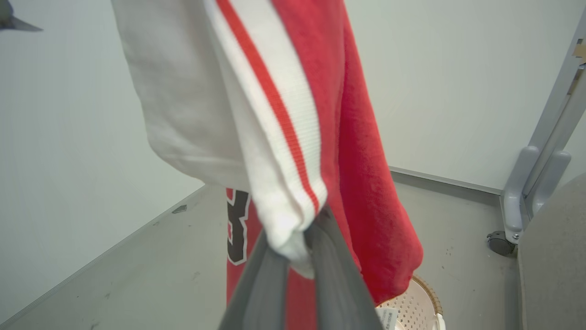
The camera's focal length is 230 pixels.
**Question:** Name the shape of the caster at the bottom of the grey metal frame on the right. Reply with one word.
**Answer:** Round

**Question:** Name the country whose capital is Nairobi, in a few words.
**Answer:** Kenya

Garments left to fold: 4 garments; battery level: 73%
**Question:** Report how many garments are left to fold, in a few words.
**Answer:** 4 garments

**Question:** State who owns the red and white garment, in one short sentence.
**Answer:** I can't tell from the photo who owns it.

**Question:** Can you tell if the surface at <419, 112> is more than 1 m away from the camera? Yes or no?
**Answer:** No

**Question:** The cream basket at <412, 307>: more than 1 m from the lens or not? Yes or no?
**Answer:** No

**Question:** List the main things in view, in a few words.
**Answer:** Red and white garment, gripper, basket, white walls, wheeled metal frame

